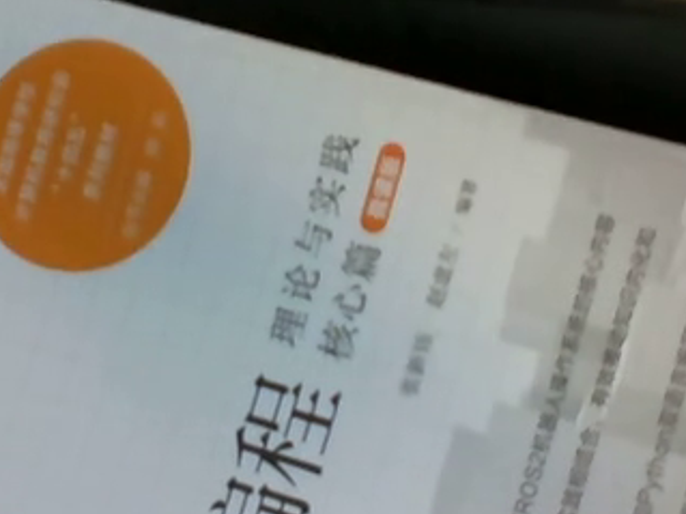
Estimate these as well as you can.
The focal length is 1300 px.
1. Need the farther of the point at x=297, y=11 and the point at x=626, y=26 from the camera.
point at x=297, y=11
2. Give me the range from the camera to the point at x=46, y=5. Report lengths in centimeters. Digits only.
25.8
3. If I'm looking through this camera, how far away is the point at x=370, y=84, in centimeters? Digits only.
23.6
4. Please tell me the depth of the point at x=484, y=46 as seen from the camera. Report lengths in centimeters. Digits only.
27.1
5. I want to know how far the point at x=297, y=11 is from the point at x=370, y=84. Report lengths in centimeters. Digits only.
5.5
